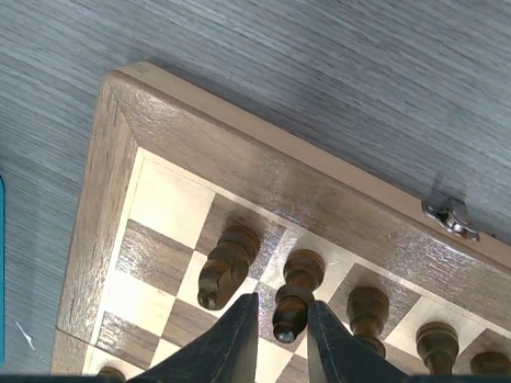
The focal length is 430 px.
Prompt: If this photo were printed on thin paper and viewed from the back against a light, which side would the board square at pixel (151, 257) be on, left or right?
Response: Right

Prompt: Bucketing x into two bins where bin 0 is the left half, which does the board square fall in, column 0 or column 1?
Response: Column 0

